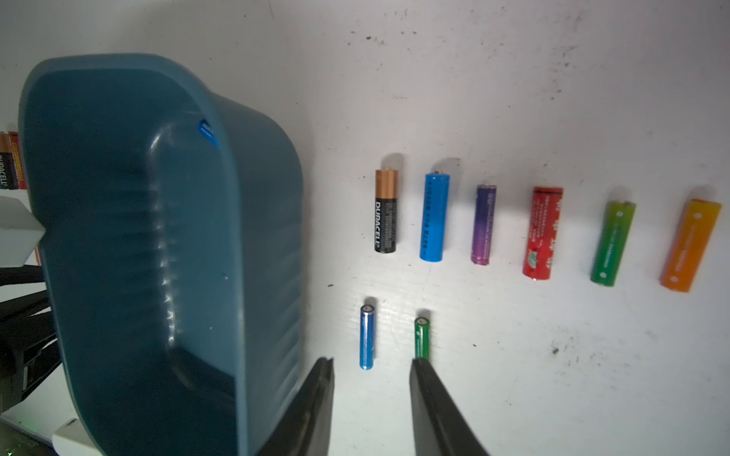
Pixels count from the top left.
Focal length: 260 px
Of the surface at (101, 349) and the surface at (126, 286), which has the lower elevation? surface at (126, 286)
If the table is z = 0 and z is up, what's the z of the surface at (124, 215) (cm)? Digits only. 1.9
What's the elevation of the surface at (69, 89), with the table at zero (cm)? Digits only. 5.1
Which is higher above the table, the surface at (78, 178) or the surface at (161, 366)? surface at (78, 178)
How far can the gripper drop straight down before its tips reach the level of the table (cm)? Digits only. 8.3
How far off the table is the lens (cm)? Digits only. 16.3
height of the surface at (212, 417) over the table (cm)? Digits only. 2.5
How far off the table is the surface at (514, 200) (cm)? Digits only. 0.0
